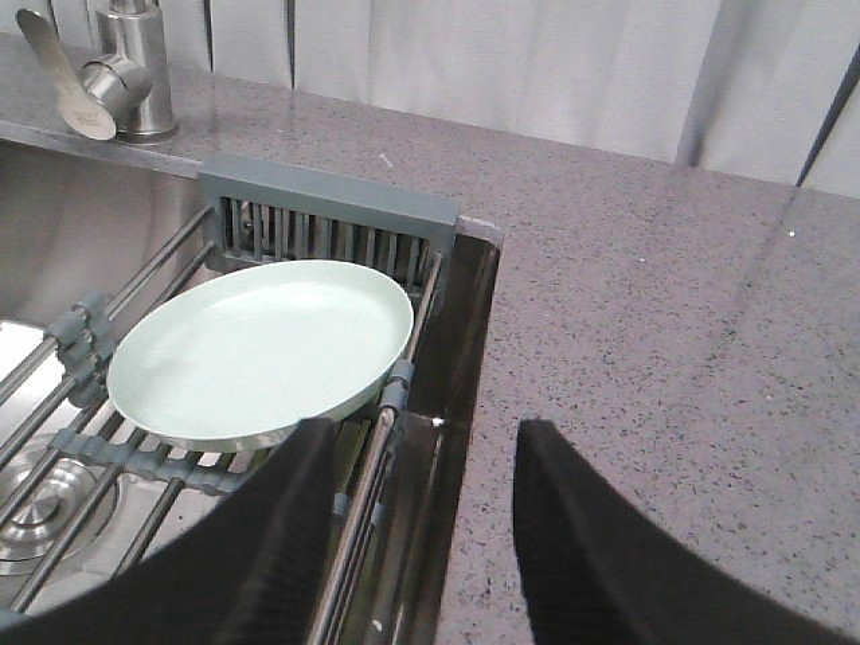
[INFO] nearest fingertip candidate the plate at (264, 348) vs the faucet at (121, 90): the plate
